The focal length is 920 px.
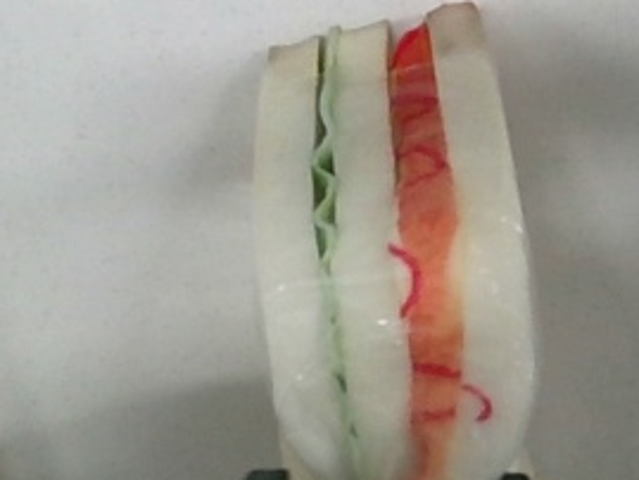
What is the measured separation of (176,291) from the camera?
22.4 cm

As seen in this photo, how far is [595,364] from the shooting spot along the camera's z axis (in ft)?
0.726

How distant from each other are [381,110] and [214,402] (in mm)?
91

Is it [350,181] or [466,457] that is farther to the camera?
[350,181]

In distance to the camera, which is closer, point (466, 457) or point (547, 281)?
point (466, 457)

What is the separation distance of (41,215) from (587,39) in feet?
0.427

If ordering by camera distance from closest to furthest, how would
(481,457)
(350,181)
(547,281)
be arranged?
(481,457) < (350,181) < (547,281)

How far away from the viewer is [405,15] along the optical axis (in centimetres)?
20.1

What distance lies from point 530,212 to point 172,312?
8.8cm

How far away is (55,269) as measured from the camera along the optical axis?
0.225 m

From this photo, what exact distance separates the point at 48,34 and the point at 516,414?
0.131 metres

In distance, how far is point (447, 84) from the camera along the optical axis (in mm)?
182

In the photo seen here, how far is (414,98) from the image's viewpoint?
7.14 inches

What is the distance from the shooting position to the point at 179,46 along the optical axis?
208 mm

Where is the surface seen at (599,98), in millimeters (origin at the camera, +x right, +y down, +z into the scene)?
(64, -32, 203)

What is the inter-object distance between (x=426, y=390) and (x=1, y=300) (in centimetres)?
11.9

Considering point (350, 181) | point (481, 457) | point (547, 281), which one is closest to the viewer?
point (481, 457)

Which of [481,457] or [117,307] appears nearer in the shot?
[481,457]

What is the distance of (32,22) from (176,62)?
1.24 inches

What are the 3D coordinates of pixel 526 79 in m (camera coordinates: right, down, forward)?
(0.047, -0.036, 0.203)

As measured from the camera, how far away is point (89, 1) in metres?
0.206

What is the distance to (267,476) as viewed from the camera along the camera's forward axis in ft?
0.518

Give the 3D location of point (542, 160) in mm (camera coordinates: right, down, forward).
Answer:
(52, -18, 208)
